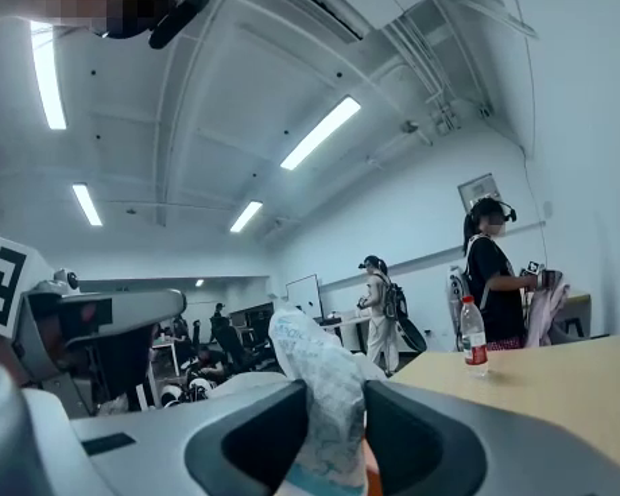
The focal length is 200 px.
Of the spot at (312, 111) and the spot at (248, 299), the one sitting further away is the spot at (248, 299).
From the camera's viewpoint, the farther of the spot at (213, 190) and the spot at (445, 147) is the spot at (213, 190).
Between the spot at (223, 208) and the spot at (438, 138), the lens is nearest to the spot at (438, 138).
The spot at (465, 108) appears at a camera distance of 1.95 metres.
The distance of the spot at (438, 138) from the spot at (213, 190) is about 3.92 metres.
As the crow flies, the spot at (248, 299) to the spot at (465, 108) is 6.27 metres.
